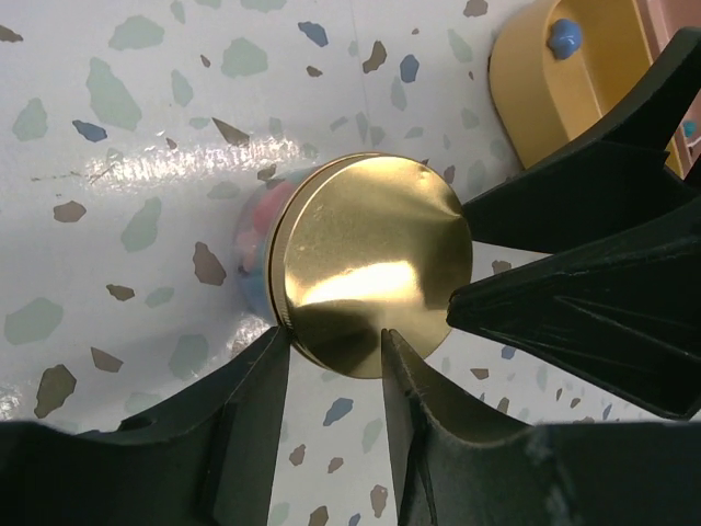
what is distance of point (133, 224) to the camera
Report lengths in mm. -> I'd estimate 171 mm.
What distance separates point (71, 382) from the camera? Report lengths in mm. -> It's about 165 mm away.
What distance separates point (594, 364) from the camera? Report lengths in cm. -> 14.3 cm.
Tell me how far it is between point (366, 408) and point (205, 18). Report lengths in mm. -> I get 204 mm.
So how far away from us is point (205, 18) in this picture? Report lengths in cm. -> Maybe 17.7 cm.
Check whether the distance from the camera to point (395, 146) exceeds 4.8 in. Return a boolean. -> true
